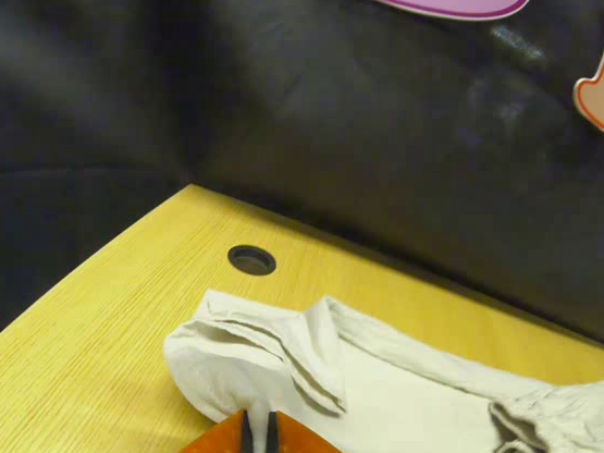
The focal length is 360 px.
Let me know the depth of the yellow wooden table near (60,411). Report lengths in centimetres. Answer in JSON.

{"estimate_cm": 14.8}

Let me know the depth of the spot at (224,192). Report lengths in centimetres. Answer in JSON.

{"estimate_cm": 46.5}

Let me know the depth of the spot at (434,110). Report lengths in centimetres. Answer in JSON.

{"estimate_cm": 32.8}

Let me know the depth of the spot at (97,236). Report lengths in centimetres. Answer in JSON.

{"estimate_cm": 44.4}

Let me know the depth of the spot at (357,436). Report lengths in centimetres. Answer in JSON.

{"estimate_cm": 18.8}

Let me know the depth of the spot at (207,180). Report lengths in centimetres. Answer in JSON.

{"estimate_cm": 45.3}

